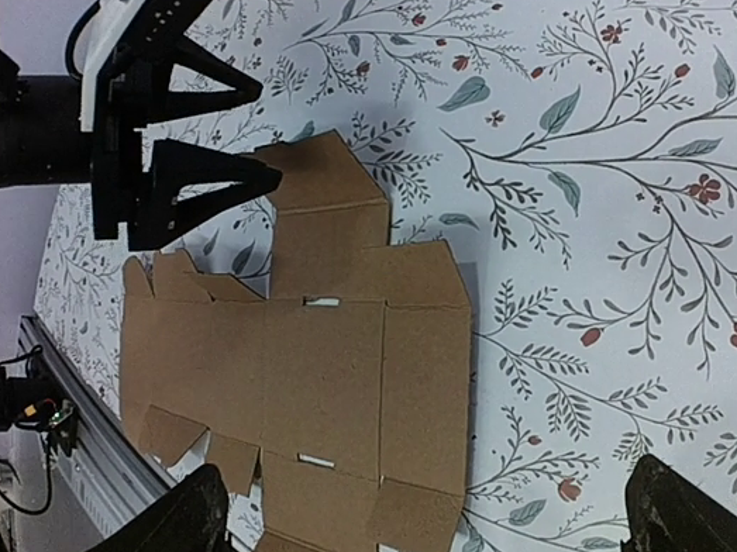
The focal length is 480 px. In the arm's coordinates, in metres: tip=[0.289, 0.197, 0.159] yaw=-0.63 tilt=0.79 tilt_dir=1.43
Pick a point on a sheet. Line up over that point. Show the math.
Sheet: pixel (320, 362)
Spot straight below the gripper: (556, 415)
Gap right in the picture ≈ -0.148 m
Gap up in the picture ≈ 0.031 m
Picture right, in the arm's axes = (cos(yaw), sin(yaw)) = (cos(-0.63), sin(-0.63)) = (0.808, -0.589)
Picture up, in the arm's axes = (-sin(yaw), cos(yaw)) = (0.589, 0.808)
Move = gap right × picture right + gap up × picture up = -0.148 × (0.808, -0.589) + 0.031 × (0.589, 0.808) = (-0.101, 0.112) m
New position = tip + move = (0.289, 0.197) + (-0.101, 0.112) = (0.188, 0.309) m
Distance to move = √((-0.101)² + 0.112²) = 0.151 m
Already lined up (within 0.02 m)? 0.151 ≥ 0.02, so no
